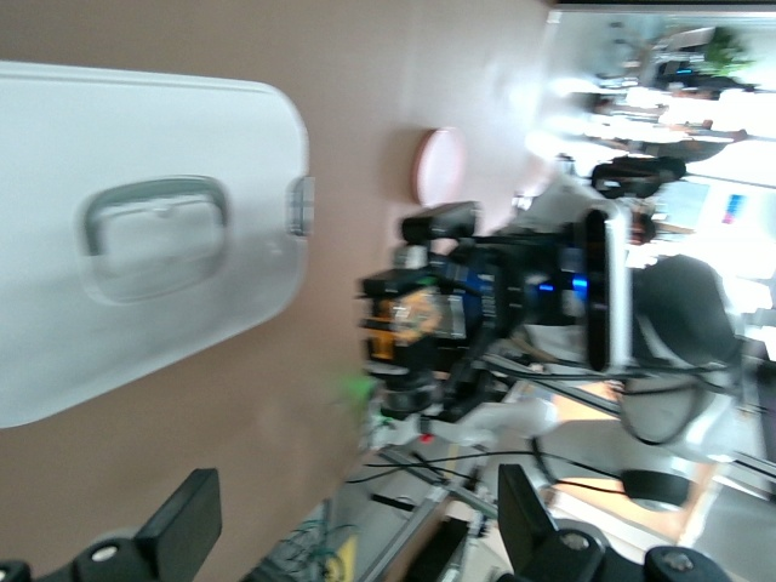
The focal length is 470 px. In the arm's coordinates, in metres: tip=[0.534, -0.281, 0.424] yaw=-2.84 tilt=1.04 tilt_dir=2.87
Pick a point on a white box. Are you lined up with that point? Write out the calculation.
White box: pixel (147, 230)
Spot straight below the gripper: (22, 265)
Offset right in the picture ≈ 0.084 m
Offset up in the picture ≈ -0.008 m, after correcting for the viewing angle (in raw pixels, the point is above the landing spot)
Picture right, in the arm's axes = (cos(yaw), sin(yaw)) = (cos(-2.84), sin(-2.84)) = (-0.955, -0.297)
Picture up, in the arm's axes = (-sin(yaw), cos(yaw)) = (0.297, -0.955)
Move = offset right * picture right + offset up * picture up = 0.084 * (-0.955, -0.297) + (-0.008) * (0.297, -0.955) = (-0.083, -0.017) m
Goal = tip + move = (0.534, -0.281) + (-0.083, -0.017) = (0.451, -0.298) m
Distance to move = sqrt((-0.083)^2 + (-0.017)^2) = 0.085 m
Lined up (within 0.02 m)? 0.085 >= 0.02, so no
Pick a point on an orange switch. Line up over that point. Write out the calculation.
Orange switch: pixel (406, 317)
Spot straight below the gripper: (22, 265)
Offset right in the picture ≈ 0.116 m
Offset up in the picture ≈ -0.025 m
Picture right, in the arm's axes = (cos(yaw), sin(yaw)) = (cos(-2.84), sin(-2.84)) = (-0.955, -0.297)
Picture up, in the arm's axes = (-sin(yaw), cos(yaw)) = (0.297, -0.955)
Move = offset right * picture right + offset up * picture up = 0.116 * (-0.955, -0.297) + (-0.025) * (0.297, -0.955) = (-0.118, -0.011) m
Goal = tip + move = (0.534, -0.281) + (-0.118, -0.011) = (0.416, -0.292) m
Distance to move = sqrt((-0.118)^2 + (-0.011)^2) = 0.119 m
Lined up before moving (within 0.02 m)? 0.119 >= 0.02, so no
